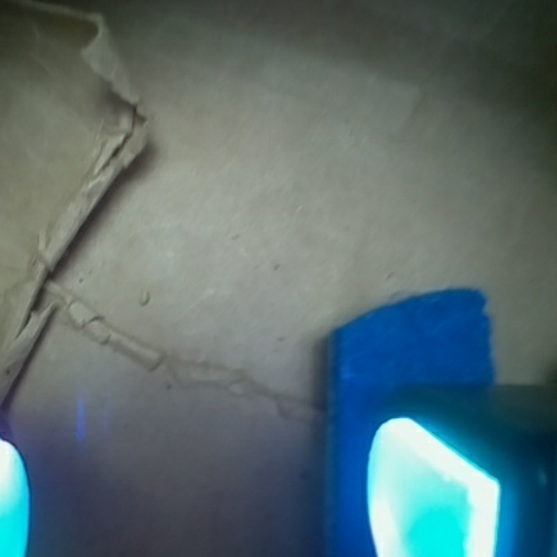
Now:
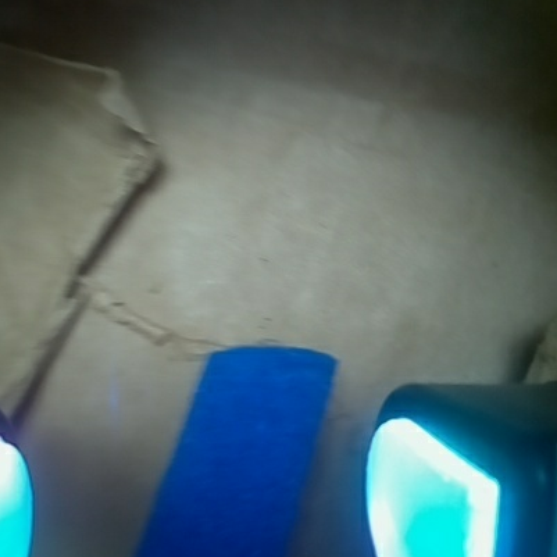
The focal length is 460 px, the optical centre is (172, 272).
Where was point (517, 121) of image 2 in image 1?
out of view
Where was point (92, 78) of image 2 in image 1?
[68, 28]
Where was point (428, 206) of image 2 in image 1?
[464, 210]
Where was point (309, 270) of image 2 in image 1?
[329, 281]
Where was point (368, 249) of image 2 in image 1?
[397, 258]
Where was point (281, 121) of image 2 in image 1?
[298, 99]
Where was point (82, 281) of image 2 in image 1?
[50, 288]
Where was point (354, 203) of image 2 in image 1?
[383, 203]
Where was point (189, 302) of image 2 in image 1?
[185, 317]
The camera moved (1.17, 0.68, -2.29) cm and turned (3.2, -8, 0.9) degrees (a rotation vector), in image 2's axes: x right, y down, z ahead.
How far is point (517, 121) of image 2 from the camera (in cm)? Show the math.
In image 1: out of view, so can't triangulate
Estimated depth ≈ 10.0 cm
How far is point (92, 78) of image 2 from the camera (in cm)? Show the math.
In image 1: (68, 28)
Lens distortion: too large to triangulate
Estimated depth ≈ 12.5 cm
